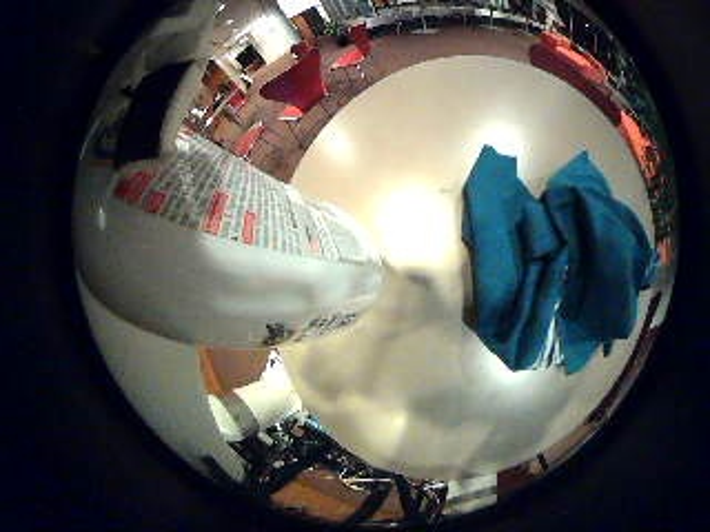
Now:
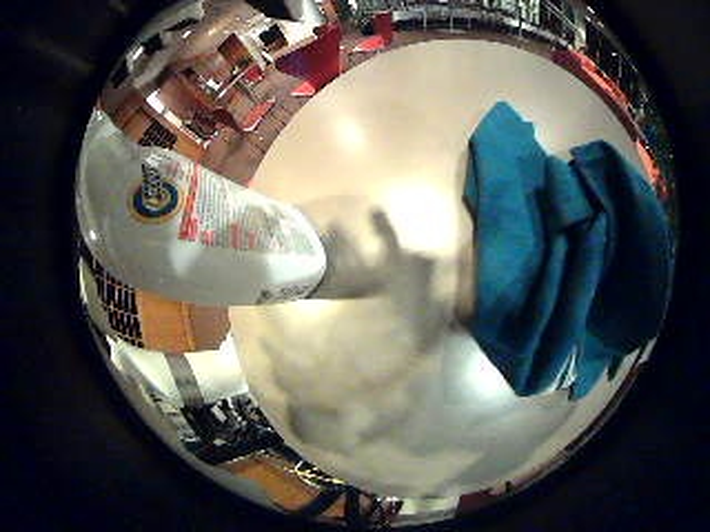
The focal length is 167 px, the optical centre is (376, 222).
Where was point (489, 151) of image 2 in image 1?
[479, 198]
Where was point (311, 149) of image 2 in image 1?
[324, 192]
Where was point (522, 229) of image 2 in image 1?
[506, 257]
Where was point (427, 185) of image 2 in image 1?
[431, 223]
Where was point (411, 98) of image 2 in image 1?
[407, 136]
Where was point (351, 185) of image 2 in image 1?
[368, 227]
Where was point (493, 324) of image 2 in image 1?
[489, 326]
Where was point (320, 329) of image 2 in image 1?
[360, 346]
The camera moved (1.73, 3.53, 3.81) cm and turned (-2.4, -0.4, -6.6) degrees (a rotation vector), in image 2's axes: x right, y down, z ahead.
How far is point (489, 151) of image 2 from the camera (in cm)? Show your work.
Same point in image 1: (479, 198)
Lens distortion: too large to triangulate
Depth by eye ≈ 11.4 cm
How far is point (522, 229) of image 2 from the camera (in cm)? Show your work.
Same point in image 1: (506, 257)
Lens distortion: too large to triangulate
Depth by eye ≈ 8.9 cm
